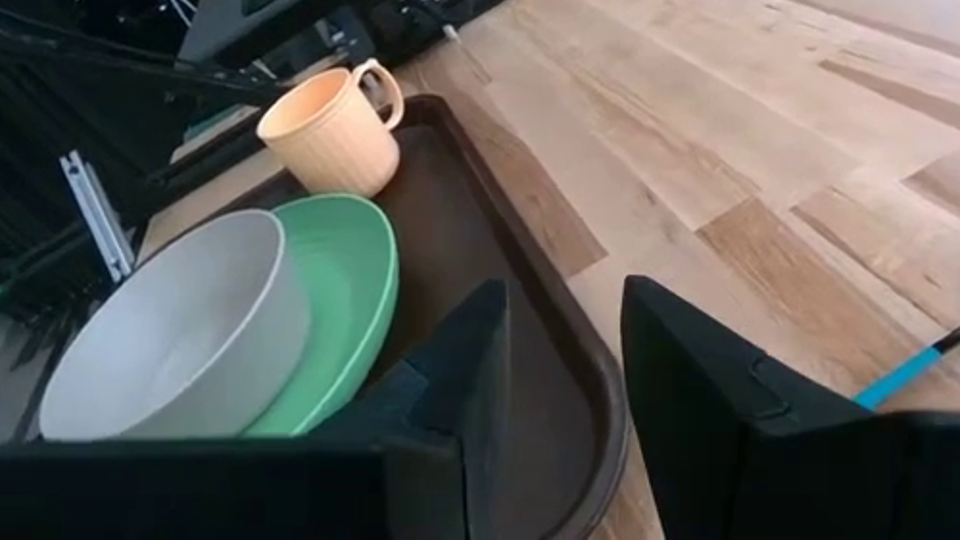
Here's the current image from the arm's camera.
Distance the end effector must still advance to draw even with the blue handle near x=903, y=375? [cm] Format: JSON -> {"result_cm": 10.0}
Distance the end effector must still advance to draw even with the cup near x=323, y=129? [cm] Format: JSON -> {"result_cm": 36.5}
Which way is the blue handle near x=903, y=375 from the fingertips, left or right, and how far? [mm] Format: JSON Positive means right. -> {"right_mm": 142}
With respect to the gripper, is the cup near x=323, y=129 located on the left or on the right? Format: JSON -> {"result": "left"}
